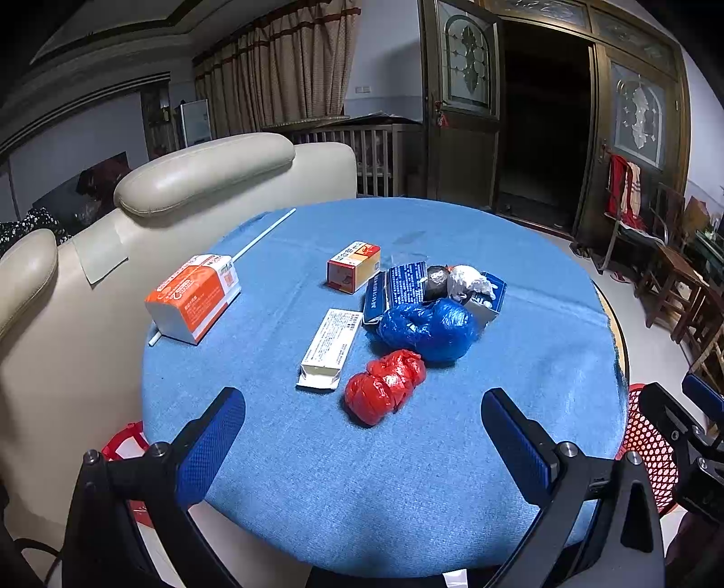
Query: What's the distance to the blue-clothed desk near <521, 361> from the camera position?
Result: approx. 29.6 cm
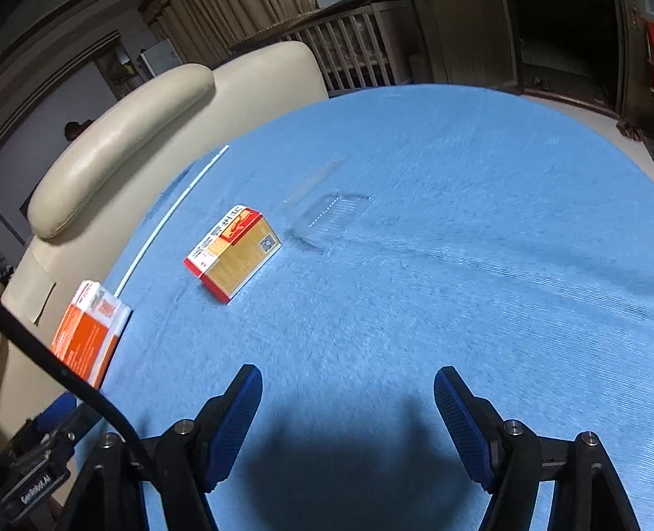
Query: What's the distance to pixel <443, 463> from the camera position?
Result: approx. 12.2 cm
